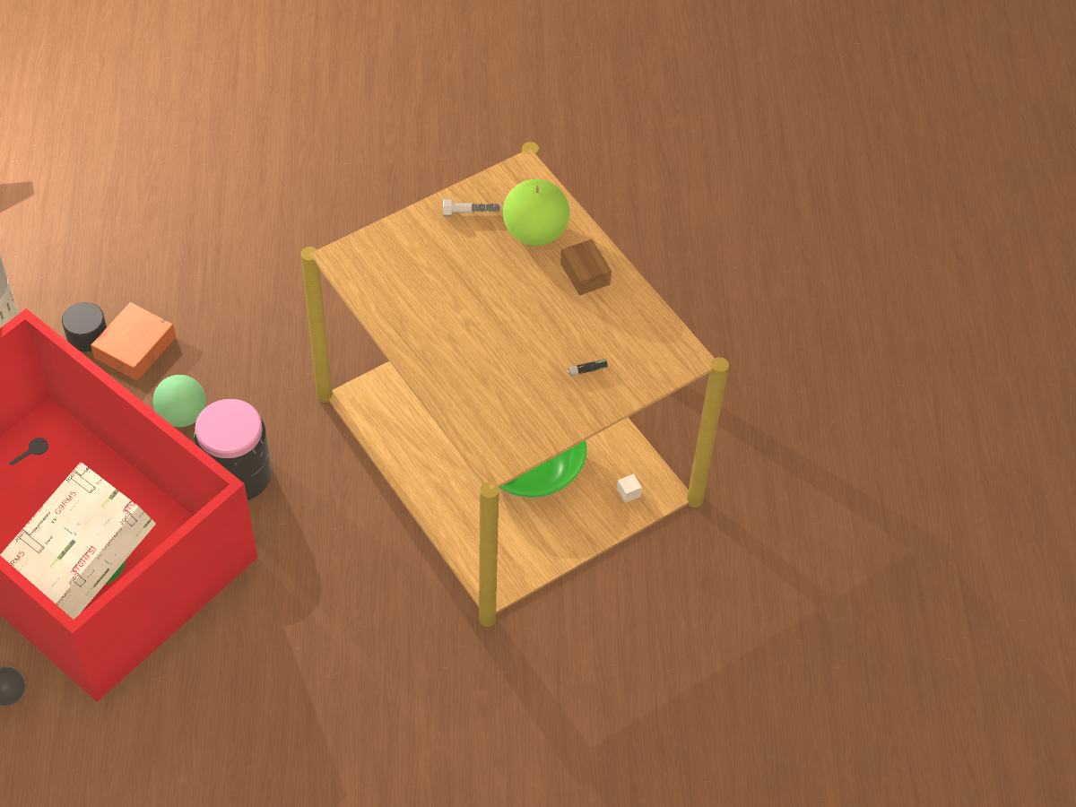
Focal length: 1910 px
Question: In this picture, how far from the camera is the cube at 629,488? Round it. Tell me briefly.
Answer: 2.4 m from the camera.

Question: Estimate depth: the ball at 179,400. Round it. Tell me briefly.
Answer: Around 2.4 m.

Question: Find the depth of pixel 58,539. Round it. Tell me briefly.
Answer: Roughly 2.3 m from the viewpoint.

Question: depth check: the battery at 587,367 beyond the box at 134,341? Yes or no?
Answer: No.

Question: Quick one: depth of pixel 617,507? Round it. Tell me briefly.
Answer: Somewhere near 2.4 m.

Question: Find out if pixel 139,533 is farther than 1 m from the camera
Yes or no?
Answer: Yes.

